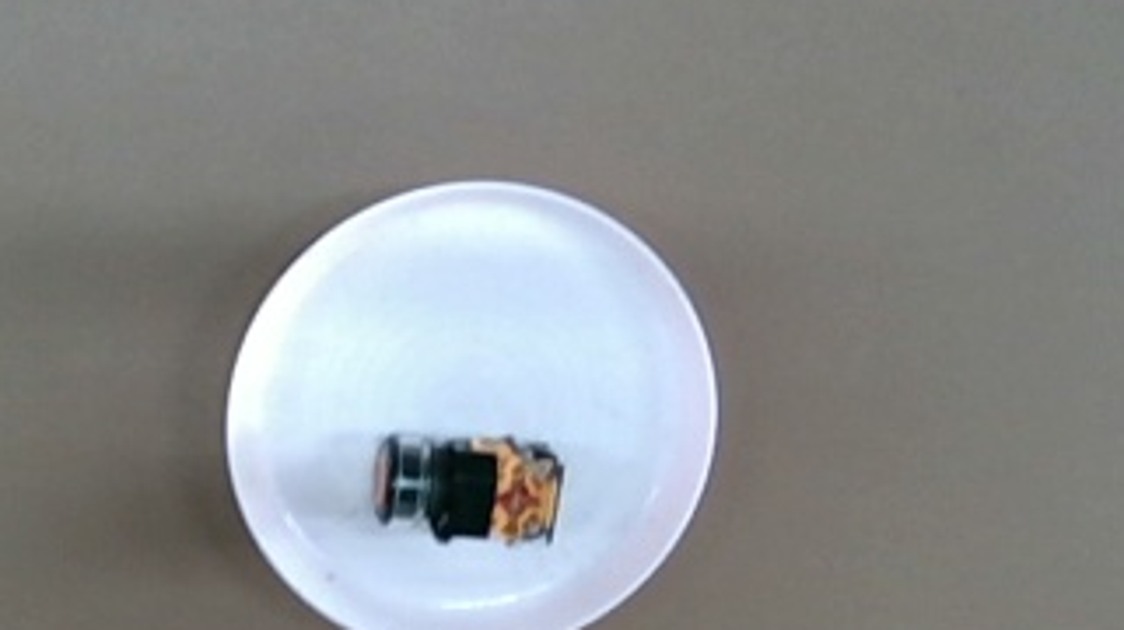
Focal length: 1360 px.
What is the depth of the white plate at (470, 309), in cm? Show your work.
Physical size ≈ 18.4 cm
Edges: (229, 420), (716, 420)
Apparent size = 716 - 229 = 487 px
Depth = focal length · physical size / apparent size = 1360 · 18.4 / 487 = 51.4 cm
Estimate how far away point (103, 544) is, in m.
0.530
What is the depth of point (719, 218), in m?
0.513
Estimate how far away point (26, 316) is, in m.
0.505
